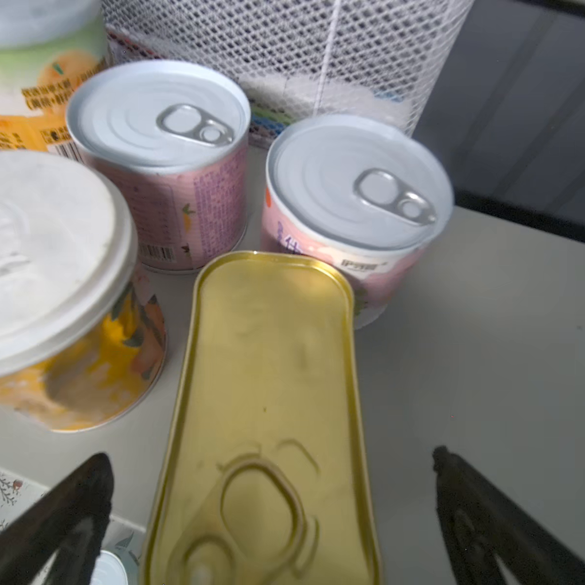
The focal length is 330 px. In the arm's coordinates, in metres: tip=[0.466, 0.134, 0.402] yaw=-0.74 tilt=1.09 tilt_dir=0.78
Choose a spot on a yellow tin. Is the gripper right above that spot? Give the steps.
Yellow tin: pixel (263, 504)
Where the gripper would land: (273, 472)
Error right in the picture: about -0.003 m
Error up in the picture: about -0.008 m
Picture right, in the arm's axes = (cos(yaw), sin(yaw)) = (cos(-0.74), sin(-0.74)) = (0.738, -0.674)
Picture up, in the arm's axes = (-sin(yaw), cos(yaw)) = (0.674, 0.738)
Move = error right * picture right + error up * picture up = -0.003 * (0.738, -0.674) + (-0.008) * (0.674, 0.738) = (-0.008, -0.004) m
Goal = tip + move = (0.466, 0.134) + (-0.008, -0.004) = (0.458, 0.130) m
Length of the move = sqrt((-0.008)^2 + (-0.004)^2) = 0.009 m
Lined up (within 0.02 m)? 0.009 < 0.02, so yes
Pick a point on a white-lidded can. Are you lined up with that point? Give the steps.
White-lidded can: pixel (360, 191)
Where the gripper would land: (273, 472)
Error right in the picture: about 0.032 m
Error up in the picture: about 0.087 m
Picture right, in the arm's axes = (cos(yaw), sin(yaw)) = (cos(-0.74), sin(-0.74)) = (0.738, -0.674)
Picture up, in the arm's axes = (-sin(yaw), cos(yaw)) = (0.674, 0.738)
Move = error right * picture right + error up * picture up = 0.032 * (0.738, -0.674) + 0.087 * (0.674, 0.738) = (0.082, 0.043) m
Goal = tip + move = (0.466, 0.134) + (0.082, 0.043) = (0.548, 0.177) m
Length of the move = sqrt(0.082^2 + 0.043^2) = 0.093 m
Lined up (within 0.02 m)? 0.093 >= 0.02, so no
